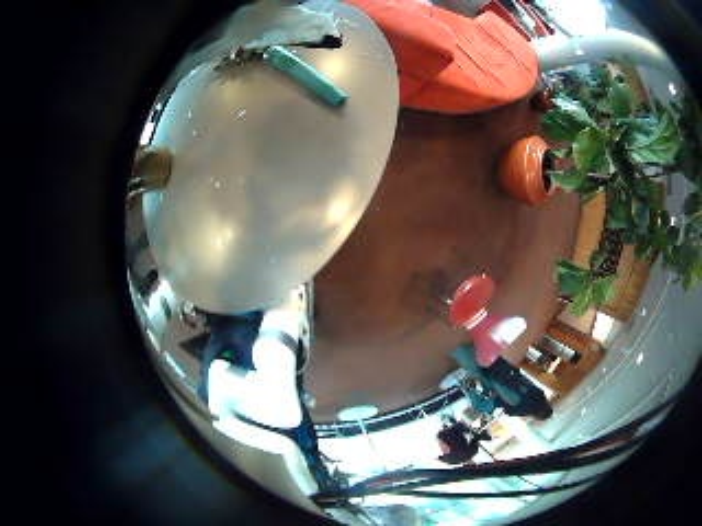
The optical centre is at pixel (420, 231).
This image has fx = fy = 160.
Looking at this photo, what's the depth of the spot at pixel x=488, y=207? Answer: About 1.610 m
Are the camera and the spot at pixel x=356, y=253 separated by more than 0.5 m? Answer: Yes
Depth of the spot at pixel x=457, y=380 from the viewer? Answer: About 2.182 m
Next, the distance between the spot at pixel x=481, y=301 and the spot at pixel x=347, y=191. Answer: About 1.296 m
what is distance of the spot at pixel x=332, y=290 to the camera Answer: About 1.065 m
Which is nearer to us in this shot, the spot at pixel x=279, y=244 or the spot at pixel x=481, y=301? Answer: The spot at pixel x=279, y=244
